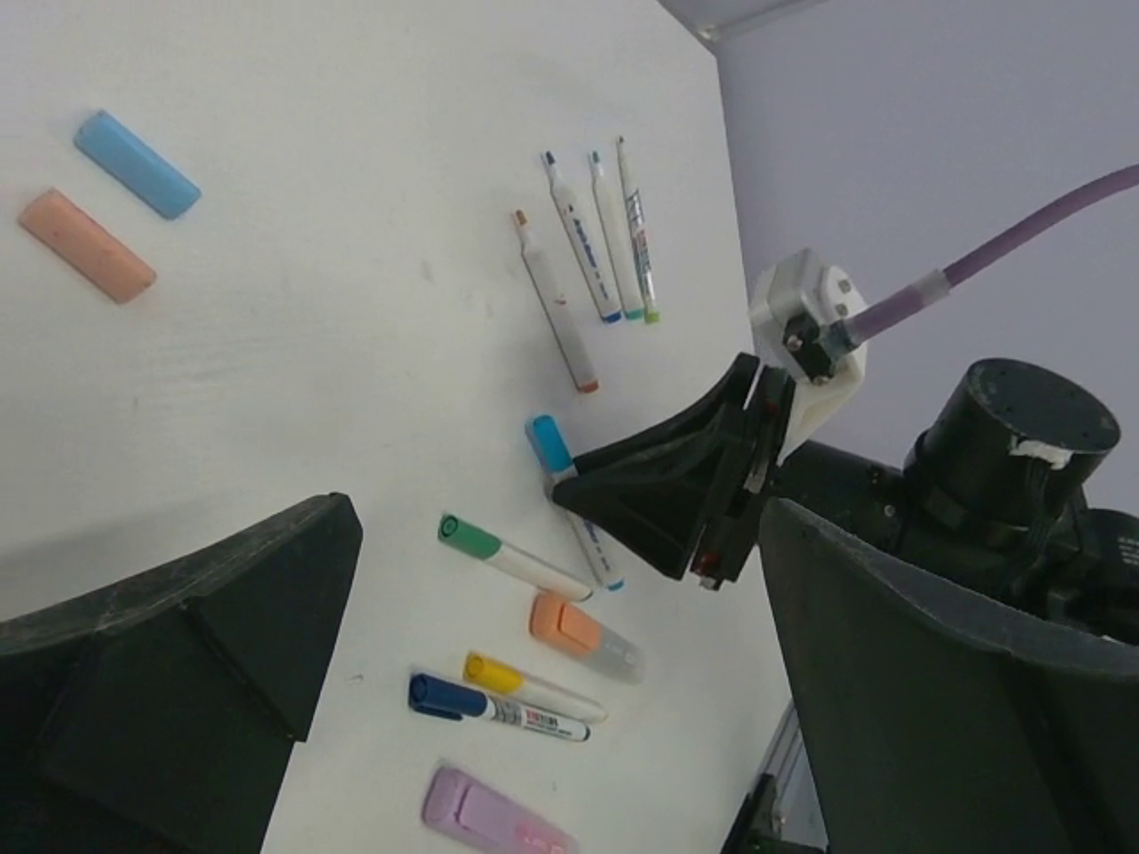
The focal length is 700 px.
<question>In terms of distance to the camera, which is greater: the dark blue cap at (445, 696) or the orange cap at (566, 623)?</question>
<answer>orange cap</answer>
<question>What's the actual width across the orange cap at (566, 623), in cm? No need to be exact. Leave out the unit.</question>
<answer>2</answer>
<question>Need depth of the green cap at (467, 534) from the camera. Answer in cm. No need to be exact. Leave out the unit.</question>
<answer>31</answer>
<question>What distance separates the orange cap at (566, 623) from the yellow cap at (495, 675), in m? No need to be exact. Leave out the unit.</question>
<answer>0.06</answer>
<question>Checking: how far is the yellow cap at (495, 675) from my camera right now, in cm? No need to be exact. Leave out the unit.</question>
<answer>31</answer>
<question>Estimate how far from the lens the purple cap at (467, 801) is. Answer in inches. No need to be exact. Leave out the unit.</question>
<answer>11</answer>
